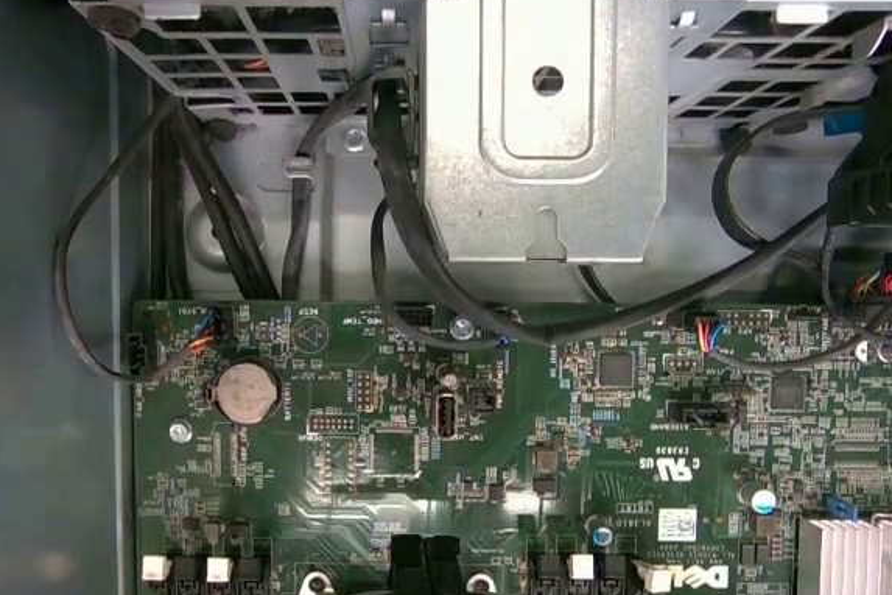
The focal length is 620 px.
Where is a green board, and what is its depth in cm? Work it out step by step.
Position in the image: (578, 438)
Opposite edges: (135, 411), (810, 513)
Size in the image = sqrt((810 - 135)^2 + (513 - 411)^2) = 683 px
Actual size: about 23.2 cm
Depth = focal length * actual size / size in the image = 620 * 23.2 / 683 = 21.1 cm
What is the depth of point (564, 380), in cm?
20.6
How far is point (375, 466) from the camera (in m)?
0.208
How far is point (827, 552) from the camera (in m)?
0.198
